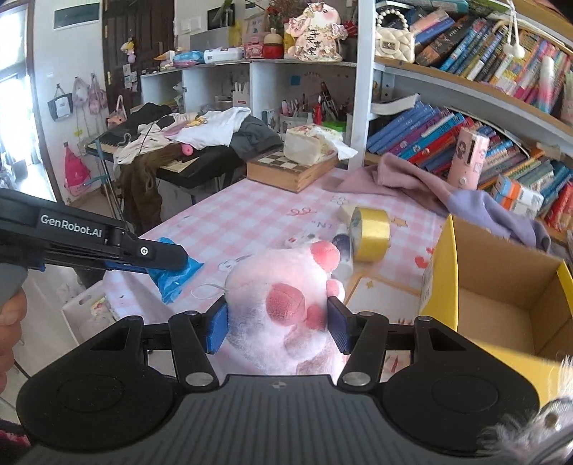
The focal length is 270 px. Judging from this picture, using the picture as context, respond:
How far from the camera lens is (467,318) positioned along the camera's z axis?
316mm

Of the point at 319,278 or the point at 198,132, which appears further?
the point at 198,132

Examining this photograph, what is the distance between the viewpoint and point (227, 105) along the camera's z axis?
1.057 m

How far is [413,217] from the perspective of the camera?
1.764ft

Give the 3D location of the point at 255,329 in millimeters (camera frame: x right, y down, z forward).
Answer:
(-10, 43, 121)

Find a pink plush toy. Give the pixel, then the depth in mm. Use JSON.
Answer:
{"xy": [283, 304], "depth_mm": 122}

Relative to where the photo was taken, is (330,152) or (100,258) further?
(330,152)

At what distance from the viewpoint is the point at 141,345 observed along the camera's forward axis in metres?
0.070

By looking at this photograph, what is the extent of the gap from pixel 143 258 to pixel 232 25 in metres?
1.277

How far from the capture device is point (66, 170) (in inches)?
71.09

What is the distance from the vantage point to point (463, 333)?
29.7 centimetres

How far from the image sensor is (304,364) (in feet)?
0.410

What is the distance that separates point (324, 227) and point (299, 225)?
0.047 meters

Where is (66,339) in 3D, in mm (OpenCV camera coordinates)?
(-1085, 521, 979)

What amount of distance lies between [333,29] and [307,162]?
1.277 ft

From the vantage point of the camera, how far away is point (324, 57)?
0.592 m

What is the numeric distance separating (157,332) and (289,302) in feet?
0.202

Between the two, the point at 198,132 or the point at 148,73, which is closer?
the point at 198,132
